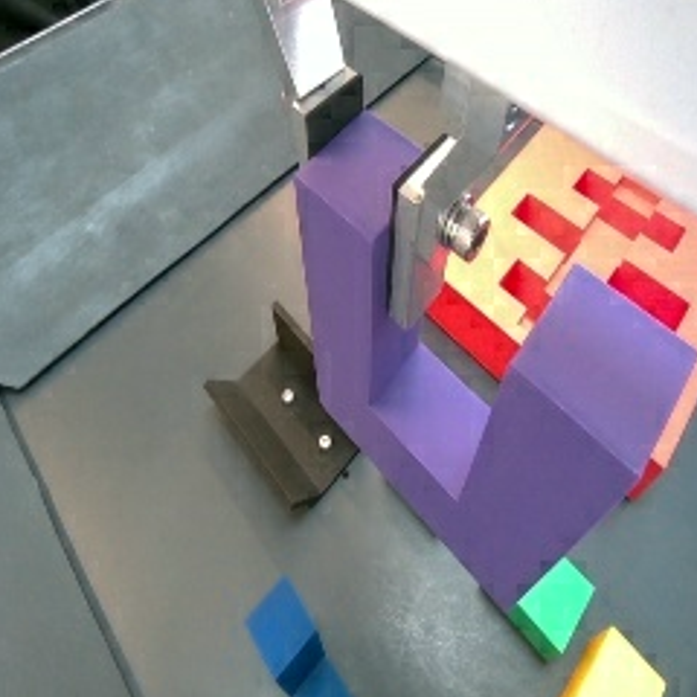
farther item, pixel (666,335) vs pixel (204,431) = pixel (204,431)
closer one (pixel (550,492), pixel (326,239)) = pixel (550,492)
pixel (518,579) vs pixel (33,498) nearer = pixel (518,579)
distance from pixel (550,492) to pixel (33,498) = 419 mm
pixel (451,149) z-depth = 103 mm
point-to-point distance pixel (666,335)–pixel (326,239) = 86 mm
